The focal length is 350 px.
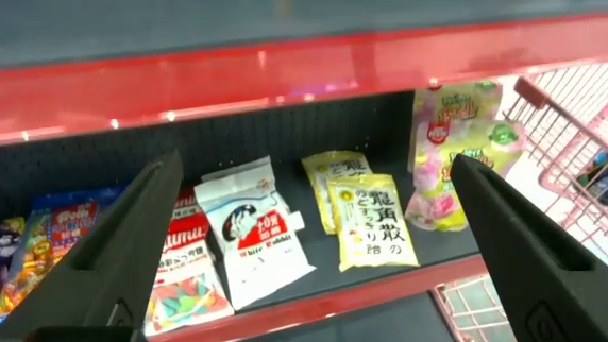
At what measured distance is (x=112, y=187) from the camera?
0.611m

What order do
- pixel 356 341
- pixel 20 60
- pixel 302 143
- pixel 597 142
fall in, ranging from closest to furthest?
1. pixel 20 60
2. pixel 597 142
3. pixel 302 143
4. pixel 356 341

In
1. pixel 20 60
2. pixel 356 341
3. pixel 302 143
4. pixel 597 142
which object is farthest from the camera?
pixel 356 341

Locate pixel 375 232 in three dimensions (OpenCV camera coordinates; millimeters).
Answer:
(120, 103, 586)

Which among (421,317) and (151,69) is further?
(421,317)

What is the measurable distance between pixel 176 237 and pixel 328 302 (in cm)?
25.7

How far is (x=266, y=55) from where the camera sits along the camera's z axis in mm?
222

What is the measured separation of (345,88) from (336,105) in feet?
1.371

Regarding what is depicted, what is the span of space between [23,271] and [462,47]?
62.4cm

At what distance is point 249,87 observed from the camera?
226 millimetres

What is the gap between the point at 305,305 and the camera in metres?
0.532

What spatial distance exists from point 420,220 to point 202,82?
504 mm

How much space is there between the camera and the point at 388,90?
0.825 feet

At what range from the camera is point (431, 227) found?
621 millimetres

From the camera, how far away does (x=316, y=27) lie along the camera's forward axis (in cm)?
23.2

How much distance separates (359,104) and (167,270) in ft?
1.447

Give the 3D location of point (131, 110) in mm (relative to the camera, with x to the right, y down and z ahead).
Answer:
(-106, -37, 211)

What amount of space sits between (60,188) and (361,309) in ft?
2.386

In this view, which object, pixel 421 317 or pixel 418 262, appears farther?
pixel 421 317

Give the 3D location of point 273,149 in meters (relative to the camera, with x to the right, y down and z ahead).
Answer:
(-0.059, -0.041, 0.680)

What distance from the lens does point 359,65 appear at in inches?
9.45

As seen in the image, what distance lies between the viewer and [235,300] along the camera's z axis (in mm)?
511
